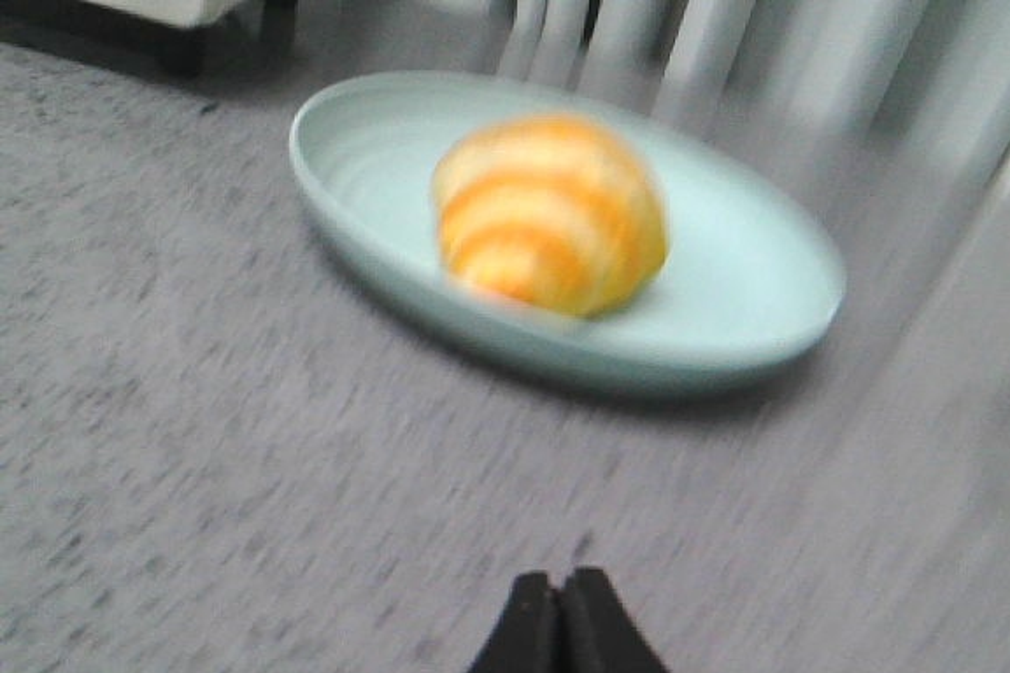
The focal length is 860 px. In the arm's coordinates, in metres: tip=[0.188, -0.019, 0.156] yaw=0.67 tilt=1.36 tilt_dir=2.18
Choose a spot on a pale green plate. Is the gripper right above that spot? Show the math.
Pale green plate: pixel (737, 298)
Going straight down, the gripper lands: below the picture
Gap right in the picture ≈ 0.083 m
Gap up in the picture ≈ 0.222 m
Picture right, in the arm's axes = (cos(yaw), sin(yaw)) = (cos(0.67), sin(0.67)) = (0.784, 0.621)
Picture up, in the arm's axes = (-sin(yaw), cos(yaw)) = (-0.621, 0.784)
Move = gap right × picture right + gap up × picture up = 0.083 × (0.784, 0.621) + 0.222 × (-0.621, 0.784) = (-0.073, 0.226) m
New position = tip + move = (0.188, -0.019) + (-0.073, 0.226) = (0.115, 0.207) m
Distance to move = √((-0.073)² + 0.226²) = 0.237 m
Lined up (within 0.02 m)? 0.237 ≥ 0.02, so no
